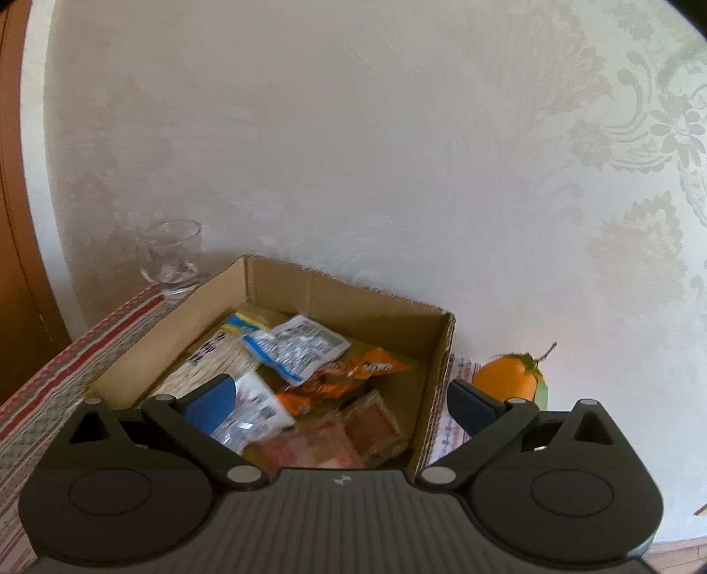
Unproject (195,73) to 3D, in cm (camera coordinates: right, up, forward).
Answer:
(-18.7, 29.1, 31.3)

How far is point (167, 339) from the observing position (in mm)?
287

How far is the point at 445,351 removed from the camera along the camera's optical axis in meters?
0.282

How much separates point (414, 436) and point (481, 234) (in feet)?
0.658

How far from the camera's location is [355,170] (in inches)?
12.42

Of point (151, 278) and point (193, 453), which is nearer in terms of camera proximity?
point (193, 453)

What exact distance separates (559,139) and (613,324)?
21.2 cm

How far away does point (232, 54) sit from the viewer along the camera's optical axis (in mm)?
287

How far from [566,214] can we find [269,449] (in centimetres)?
33.9

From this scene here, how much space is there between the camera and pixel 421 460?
0.198m

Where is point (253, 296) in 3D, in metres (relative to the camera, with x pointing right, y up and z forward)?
(-0.113, 0.008, 0.408)

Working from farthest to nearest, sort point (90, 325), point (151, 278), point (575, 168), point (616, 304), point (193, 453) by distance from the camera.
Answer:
point (90, 325), point (151, 278), point (616, 304), point (575, 168), point (193, 453)

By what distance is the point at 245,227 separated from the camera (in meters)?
0.402

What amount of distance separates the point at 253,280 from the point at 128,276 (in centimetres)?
37.6

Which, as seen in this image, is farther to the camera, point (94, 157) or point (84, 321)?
point (84, 321)

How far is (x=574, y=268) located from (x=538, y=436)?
0.278 metres

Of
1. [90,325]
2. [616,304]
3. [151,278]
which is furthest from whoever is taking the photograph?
[90,325]

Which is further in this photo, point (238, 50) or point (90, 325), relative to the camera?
point (90, 325)

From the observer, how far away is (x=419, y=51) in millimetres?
231

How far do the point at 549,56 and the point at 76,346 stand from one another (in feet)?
1.994

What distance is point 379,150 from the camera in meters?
0.297

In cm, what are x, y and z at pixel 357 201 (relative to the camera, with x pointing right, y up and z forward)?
(1.6, 10.6, 33.2)

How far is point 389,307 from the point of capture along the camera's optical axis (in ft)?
1.143
